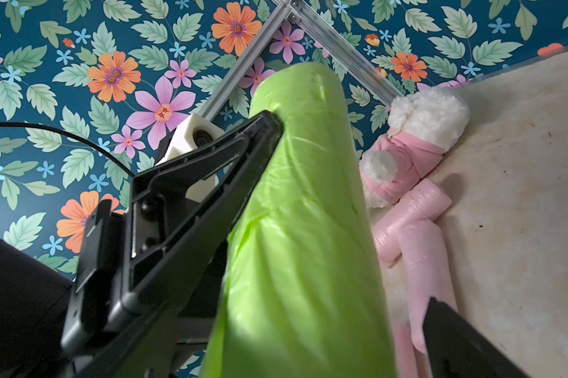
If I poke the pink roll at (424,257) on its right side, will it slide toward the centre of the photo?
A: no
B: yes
B
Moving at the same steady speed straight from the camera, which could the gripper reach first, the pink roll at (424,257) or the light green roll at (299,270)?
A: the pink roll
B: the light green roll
B
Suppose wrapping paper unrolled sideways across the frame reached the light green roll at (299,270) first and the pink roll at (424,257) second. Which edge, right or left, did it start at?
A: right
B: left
B
